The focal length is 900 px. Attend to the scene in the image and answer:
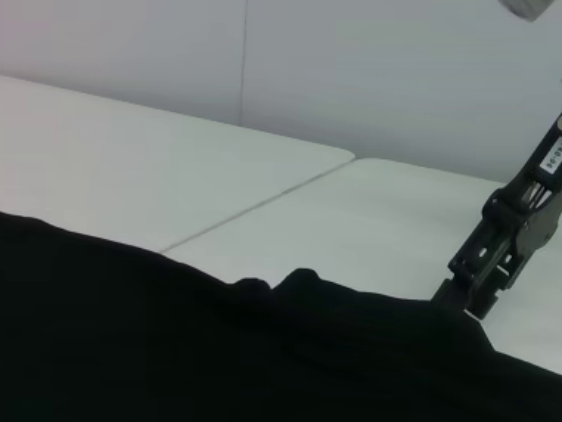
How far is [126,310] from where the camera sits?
1.763 feet

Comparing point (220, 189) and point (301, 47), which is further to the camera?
point (301, 47)

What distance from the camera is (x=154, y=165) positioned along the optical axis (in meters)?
0.835

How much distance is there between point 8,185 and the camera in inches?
29.59

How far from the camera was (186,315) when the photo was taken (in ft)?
1.758

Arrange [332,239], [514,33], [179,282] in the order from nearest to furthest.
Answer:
1. [179,282]
2. [332,239]
3. [514,33]

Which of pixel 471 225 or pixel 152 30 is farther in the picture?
pixel 152 30

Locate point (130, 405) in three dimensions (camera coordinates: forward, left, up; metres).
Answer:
(0.445, 0.073, -0.094)

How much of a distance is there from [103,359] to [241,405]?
8.3cm

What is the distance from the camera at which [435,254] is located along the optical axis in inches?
26.99

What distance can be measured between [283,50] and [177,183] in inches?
9.78

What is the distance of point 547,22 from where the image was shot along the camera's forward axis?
0.850 m

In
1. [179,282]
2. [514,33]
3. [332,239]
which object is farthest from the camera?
[514,33]

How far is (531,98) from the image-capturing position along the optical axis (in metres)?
0.876

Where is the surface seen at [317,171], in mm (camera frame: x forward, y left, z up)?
(868, -36, 38)

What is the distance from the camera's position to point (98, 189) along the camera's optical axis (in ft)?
2.491

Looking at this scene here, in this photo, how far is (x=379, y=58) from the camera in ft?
3.047

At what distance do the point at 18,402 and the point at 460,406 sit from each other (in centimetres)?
21.7

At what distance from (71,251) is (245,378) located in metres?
0.197

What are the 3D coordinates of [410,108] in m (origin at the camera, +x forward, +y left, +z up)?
(0.929, -0.135, 0.107)

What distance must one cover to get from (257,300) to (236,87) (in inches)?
19.58

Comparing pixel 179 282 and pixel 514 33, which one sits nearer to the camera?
pixel 179 282

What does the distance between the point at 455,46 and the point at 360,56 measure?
3.98 inches
